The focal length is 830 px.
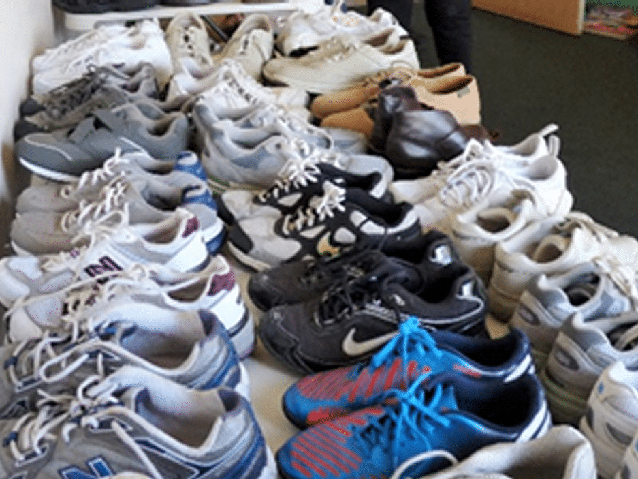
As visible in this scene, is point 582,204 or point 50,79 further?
point 582,204

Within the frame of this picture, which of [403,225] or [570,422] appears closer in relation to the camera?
[570,422]

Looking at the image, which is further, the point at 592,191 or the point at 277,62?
the point at 592,191

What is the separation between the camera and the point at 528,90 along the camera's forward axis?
3.41 meters

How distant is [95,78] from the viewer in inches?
53.2

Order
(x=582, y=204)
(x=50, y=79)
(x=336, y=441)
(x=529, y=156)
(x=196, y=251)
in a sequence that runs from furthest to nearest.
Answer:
(x=582, y=204), (x=50, y=79), (x=529, y=156), (x=196, y=251), (x=336, y=441)

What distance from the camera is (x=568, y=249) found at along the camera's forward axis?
3.01 feet

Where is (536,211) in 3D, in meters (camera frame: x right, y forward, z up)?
(0.27, 1.02, 0.03)

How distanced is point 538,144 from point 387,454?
66cm

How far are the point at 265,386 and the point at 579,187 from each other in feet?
6.64

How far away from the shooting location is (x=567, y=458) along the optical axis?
0.63 m

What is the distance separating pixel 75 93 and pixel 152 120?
0.17 metres

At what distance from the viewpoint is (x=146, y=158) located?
1.15m

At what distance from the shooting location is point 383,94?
1.30 m

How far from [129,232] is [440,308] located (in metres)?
0.35

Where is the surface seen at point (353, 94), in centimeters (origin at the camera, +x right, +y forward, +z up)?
(6, 150, 26)

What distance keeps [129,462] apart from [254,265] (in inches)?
17.4

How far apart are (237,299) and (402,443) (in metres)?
0.26

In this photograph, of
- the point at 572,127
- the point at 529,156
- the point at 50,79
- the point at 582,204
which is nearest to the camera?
the point at 529,156

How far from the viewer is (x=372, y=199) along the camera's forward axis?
105cm

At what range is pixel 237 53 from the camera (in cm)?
170

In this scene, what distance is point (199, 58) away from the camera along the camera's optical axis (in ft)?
5.45

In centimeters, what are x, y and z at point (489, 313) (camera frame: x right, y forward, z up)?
(20, 99, -9)
